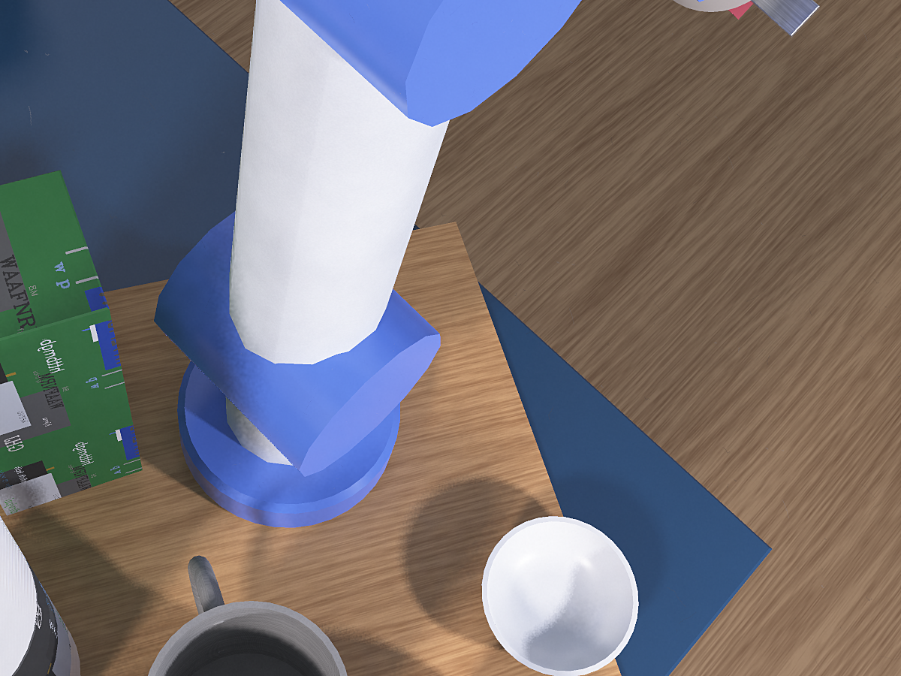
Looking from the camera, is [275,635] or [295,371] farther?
[275,635]

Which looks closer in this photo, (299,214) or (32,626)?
(299,214)

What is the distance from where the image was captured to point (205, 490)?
0.658m

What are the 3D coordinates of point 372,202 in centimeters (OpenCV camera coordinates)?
(-2.8, -4.8, 42.2)

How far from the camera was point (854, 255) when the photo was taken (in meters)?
1.685

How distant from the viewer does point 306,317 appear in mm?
492

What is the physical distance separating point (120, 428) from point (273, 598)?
128 mm

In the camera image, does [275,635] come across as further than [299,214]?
Yes

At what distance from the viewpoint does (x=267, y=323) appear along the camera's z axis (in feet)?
1.660

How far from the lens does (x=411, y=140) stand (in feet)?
1.295

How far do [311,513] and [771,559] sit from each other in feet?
3.167

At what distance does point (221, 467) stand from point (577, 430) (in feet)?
0.713

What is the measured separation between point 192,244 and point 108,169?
0.244 feet

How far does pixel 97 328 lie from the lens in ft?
1.625

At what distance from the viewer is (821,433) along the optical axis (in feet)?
5.098

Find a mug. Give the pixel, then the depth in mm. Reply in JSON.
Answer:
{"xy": [244, 638], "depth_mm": 592}

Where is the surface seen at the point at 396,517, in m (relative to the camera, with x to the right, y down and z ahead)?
(-0.031, 0.103, 0.679)

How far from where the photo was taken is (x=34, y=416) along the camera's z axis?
0.546m
